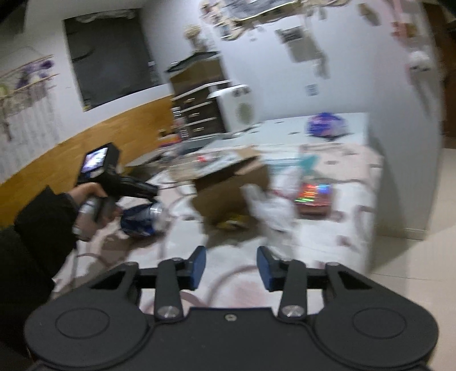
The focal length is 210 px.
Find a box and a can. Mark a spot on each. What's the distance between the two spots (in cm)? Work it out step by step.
Box: pixel (219, 196), depth ~ 31.7 cm
Can: pixel (143, 221), depth ~ 37.4 cm
Difference in the image plane ~ 15.5 cm
Depth difference = 37.4 - 31.7 = 5.7 cm
Straight-line distance = sqrt(difference in the image plane**2 + depth difference**2) = sqrt(15.5**2 + 5.7**2) = 16.5 cm
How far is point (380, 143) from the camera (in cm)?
83.9
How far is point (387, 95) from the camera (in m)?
0.69
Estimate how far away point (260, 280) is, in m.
0.23
